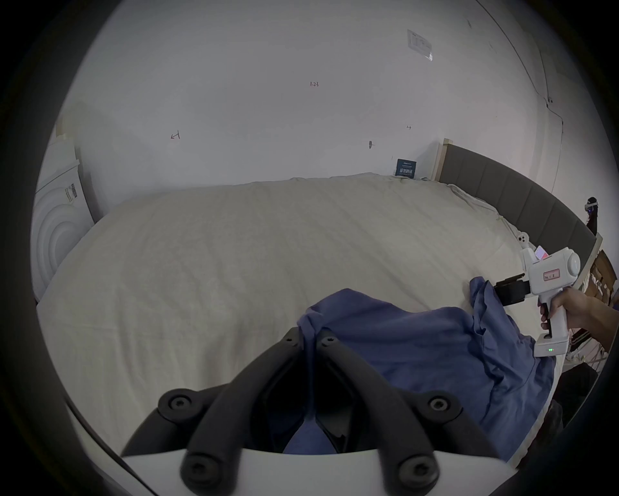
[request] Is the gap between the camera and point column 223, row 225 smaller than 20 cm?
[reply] No.
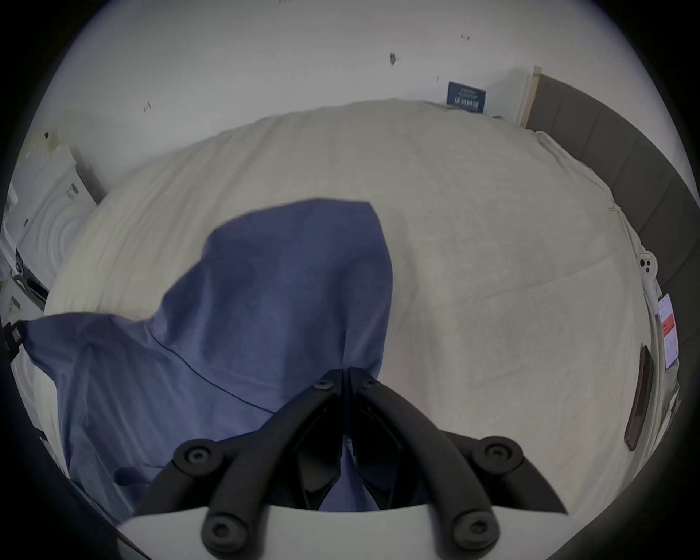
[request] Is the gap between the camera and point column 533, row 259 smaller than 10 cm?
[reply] No.
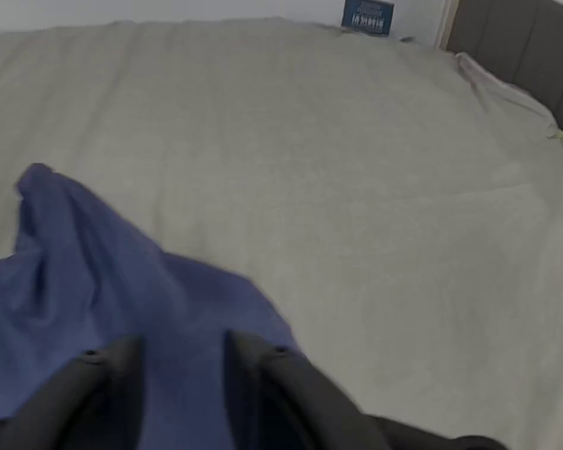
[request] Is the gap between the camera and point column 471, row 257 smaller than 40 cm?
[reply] Yes.
